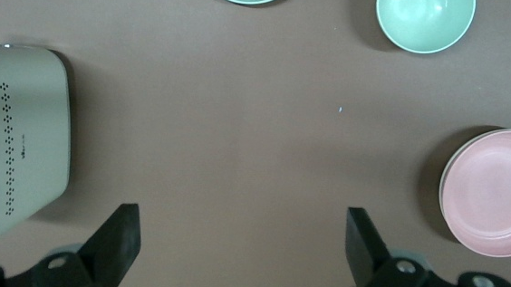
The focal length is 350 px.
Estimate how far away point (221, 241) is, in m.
0.585
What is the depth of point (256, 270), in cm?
58.8
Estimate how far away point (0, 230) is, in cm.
43.4
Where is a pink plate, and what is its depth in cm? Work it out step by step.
Pixel: (496, 179)
Edge pixels: (496, 131), (496, 256)
Size in the image = 256 - 131 = 125 px
True size ≈ 19.4 cm
Depth = focal length × true size / size in the image = 350 × 19.4 / 125 = 54.3 cm
